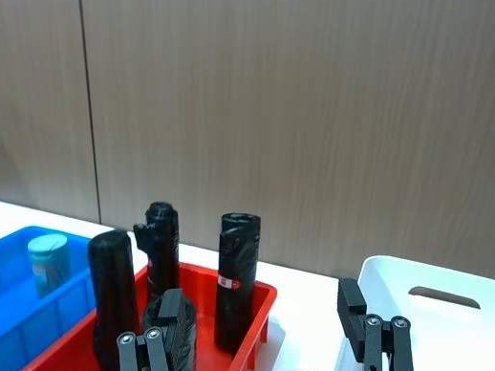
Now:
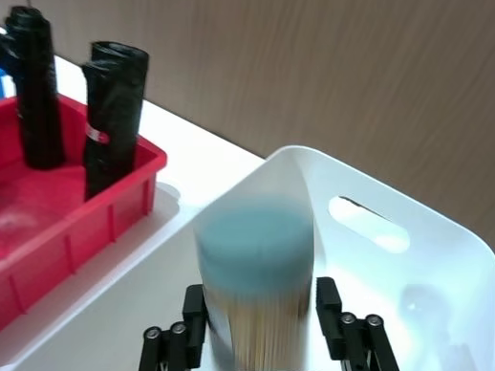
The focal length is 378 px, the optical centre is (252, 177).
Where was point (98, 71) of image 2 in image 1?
[233, 236]
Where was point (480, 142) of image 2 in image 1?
[491, 222]
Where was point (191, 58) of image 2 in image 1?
[249, 209]
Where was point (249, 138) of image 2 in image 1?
[308, 261]
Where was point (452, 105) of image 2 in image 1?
[462, 201]
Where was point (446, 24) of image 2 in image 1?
[440, 151]
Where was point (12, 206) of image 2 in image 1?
hidden
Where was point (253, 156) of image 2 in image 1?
[315, 275]
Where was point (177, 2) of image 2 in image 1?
[233, 171]
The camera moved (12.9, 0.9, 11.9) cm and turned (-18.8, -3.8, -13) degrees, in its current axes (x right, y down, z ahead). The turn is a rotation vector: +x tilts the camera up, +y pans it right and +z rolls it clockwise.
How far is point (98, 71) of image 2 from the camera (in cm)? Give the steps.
Same point in image 1: (233, 236)
Lens distortion: small
With the camera's turn undone = (233, 236) rotated by (18.8, 3.8, 13) degrees = (259, 109)
Disparity in x = 259 − 98 = 161 px
Pixels from centre = 259 − 252 = 7 px
Depth = (focal length × move right − pixels from centre × move ahead) / disparity = (378 × 12.9 − 7 × 11.9) / 161 = (4876.2 − 83.3) / 161 = 4792.9 / 161 = 29.8 cm
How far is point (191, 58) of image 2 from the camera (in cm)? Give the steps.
Same point in image 1: (249, 209)
Lens distortion: small
With the camera's turn undone = (249, 209) rotated by (18.8, 3.8, 13) degrees = (281, 85)
Disparity in x = 281 − 191 = 90 px
Pixels from centre = 281 − 252 = 29 px
Depth = (focal length × move right − pixels from centre × move ahead) / disparity = (378 × 12.9 − 29 × 11.9) / 90 = (4876.2 − 345.1) / 90 = 4531.1 / 90 = 50.3 cm
